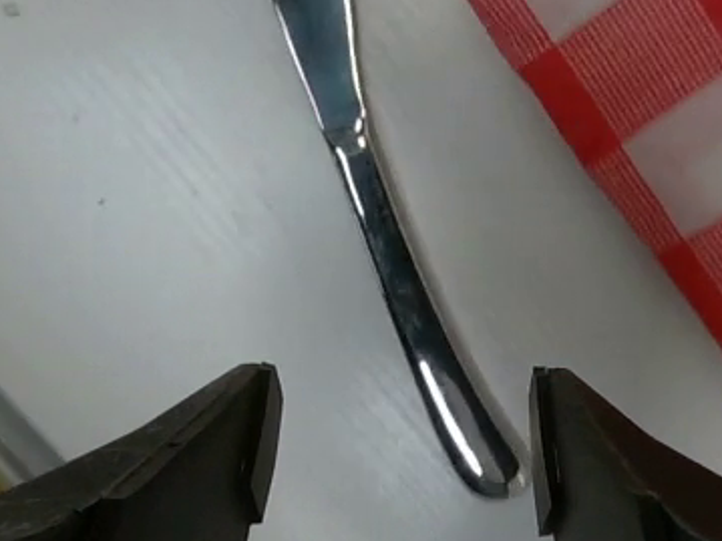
Q1. Depth of the knife located at [344, 131] from the viewer?
[a] 11.0 cm
[b] 3.3 cm
[c] 20.1 cm
[d] 6.0 cm
A1. c

Q2. Find the depth of the tabletop located at [75, 109].
[a] 11.4 cm
[b] 21.4 cm
A2. b

Q3. Work out how far the point at [389, 242] is from the camera's viewpoint.
[a] 20.6 cm
[b] 62.8 cm
[c] 11.8 cm
[d] 36.0 cm
A3. a

Q4. Quick one: the point at [182, 439] nearer the lens than the point at [85, 322]?
[a] No
[b] Yes
A4. b

